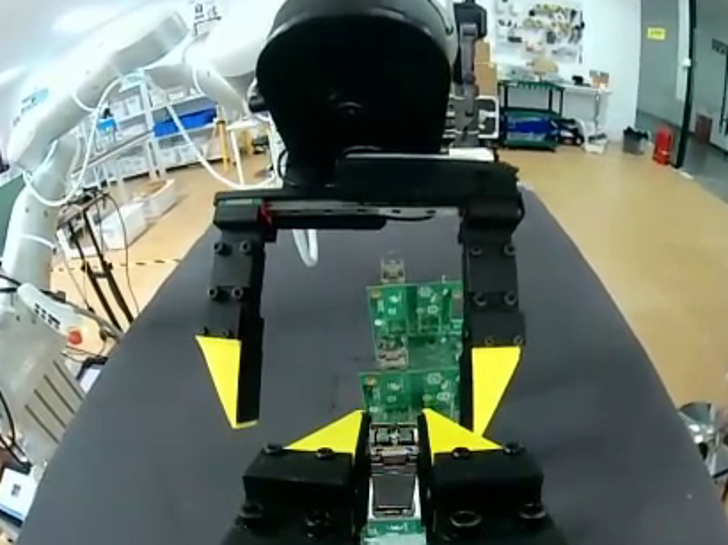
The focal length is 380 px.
1. The optical module at pixel [391, 490] from the point at [656, 544], distance (m)? Format: JSON
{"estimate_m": 0.25}
2. The optical module at pixel [391, 490] is less than 0.062 metres from camera, true? Format: JSON
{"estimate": false}
3. Tell me whether the point at [125, 277] is closer to the camera than the point at [583, 242]. Format: JSON
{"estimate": false}
